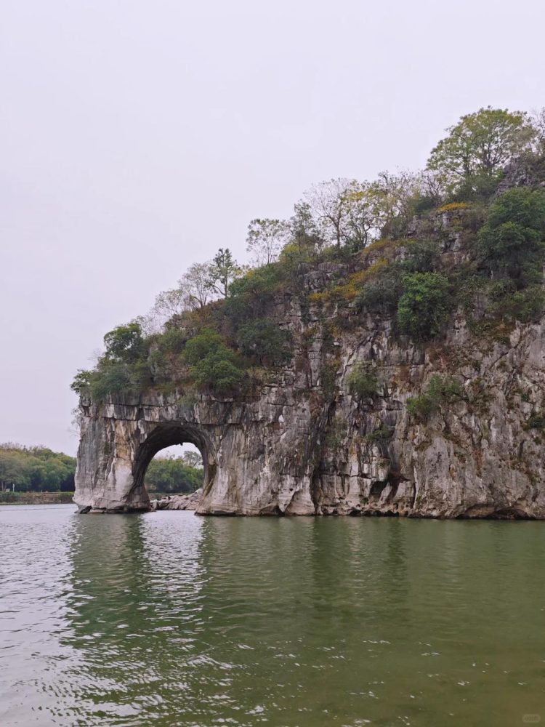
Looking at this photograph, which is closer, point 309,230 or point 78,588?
point 78,588

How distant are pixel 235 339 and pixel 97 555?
94.8 feet

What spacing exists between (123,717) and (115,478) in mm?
44668

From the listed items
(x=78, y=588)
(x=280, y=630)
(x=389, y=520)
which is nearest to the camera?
(x=280, y=630)

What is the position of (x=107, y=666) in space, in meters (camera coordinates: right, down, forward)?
(-2.45, 4.49, 7.88)

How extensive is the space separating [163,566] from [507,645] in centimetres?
1107

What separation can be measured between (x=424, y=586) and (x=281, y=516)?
28330 mm

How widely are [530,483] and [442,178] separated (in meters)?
28.2

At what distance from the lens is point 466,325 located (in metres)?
37.7

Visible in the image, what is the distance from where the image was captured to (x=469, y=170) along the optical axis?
46781 mm

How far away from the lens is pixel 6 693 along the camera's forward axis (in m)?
6.93

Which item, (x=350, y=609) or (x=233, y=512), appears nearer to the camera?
(x=350, y=609)

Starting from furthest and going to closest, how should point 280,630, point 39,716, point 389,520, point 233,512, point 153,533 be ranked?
1. point 233,512
2. point 389,520
3. point 153,533
4. point 280,630
5. point 39,716

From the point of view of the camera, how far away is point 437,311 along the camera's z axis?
38188 millimetres

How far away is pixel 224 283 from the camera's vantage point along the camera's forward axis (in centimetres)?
5278

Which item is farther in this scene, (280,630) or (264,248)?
(264,248)

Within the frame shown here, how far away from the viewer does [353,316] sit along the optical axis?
4369 centimetres

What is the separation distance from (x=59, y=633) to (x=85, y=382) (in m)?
43.5

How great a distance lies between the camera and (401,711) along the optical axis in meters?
6.09

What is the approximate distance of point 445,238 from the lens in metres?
41.9

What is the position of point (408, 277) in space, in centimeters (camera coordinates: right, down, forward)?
(995, -632, 3897)

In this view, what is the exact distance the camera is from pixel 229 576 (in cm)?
1448

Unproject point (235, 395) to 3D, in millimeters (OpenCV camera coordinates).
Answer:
(-2978, 2565, 43094)
